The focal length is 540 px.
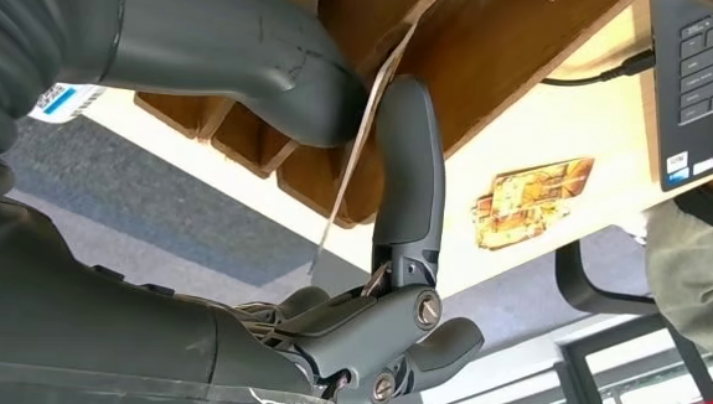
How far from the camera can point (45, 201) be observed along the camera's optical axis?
1.458 metres

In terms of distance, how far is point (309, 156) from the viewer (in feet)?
0.636

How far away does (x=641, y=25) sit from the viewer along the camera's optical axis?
305 mm

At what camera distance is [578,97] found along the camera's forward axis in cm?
35.0

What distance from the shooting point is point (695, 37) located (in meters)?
0.300

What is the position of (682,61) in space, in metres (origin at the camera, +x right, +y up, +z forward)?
(0.200, 0.086, 0.315)

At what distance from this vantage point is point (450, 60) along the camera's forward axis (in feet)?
0.527

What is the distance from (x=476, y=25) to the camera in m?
0.154

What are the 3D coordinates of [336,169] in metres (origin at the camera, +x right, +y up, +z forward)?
(-0.007, 0.012, 0.194)

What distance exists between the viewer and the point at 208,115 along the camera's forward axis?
16.5cm

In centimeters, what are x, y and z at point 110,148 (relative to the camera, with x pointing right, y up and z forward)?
(-59.6, 13.2, 132.6)

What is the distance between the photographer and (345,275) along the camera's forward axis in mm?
1260
